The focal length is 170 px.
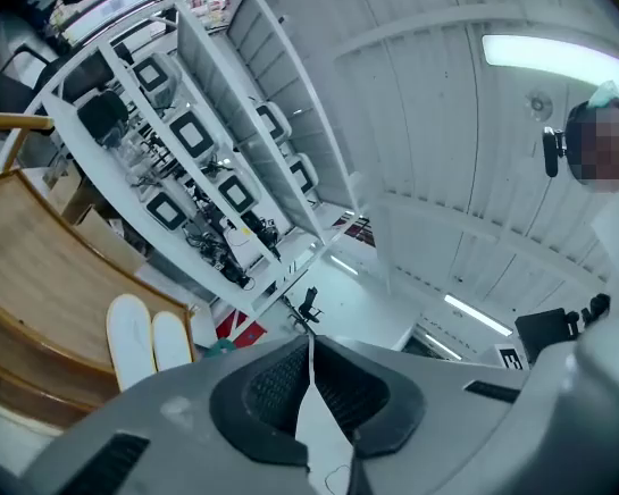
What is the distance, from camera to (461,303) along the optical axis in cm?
206.2

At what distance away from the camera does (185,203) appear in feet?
3.003

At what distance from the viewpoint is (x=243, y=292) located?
1.471 metres

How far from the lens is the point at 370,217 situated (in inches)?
105.34

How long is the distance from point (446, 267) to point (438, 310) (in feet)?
5.983

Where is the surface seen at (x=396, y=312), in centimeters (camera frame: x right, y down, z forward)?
(232.7, 172.6, 412.1)

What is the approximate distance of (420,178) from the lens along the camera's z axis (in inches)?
72.47

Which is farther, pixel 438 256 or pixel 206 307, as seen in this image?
pixel 438 256

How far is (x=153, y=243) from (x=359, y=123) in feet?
7.491

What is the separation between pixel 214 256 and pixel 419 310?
4.856 m

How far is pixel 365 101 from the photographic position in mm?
1613

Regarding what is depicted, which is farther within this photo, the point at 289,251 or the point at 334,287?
the point at 334,287

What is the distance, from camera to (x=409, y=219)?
2478 millimetres

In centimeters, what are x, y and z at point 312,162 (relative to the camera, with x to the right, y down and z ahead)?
(3.2, -78.4, 150.5)

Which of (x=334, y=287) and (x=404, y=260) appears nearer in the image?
(x=404, y=260)

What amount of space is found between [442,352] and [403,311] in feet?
6.550

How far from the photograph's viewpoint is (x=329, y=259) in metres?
5.673

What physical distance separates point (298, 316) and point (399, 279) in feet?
9.115

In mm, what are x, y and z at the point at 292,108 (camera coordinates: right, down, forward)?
(-128, -1070, 1118)

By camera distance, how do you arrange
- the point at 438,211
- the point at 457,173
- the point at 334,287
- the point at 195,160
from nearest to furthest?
1. the point at 195,160
2. the point at 457,173
3. the point at 438,211
4. the point at 334,287

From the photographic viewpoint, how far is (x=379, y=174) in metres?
2.268

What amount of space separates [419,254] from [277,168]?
2.867 m

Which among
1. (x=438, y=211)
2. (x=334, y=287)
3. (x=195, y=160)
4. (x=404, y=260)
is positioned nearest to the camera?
(x=195, y=160)
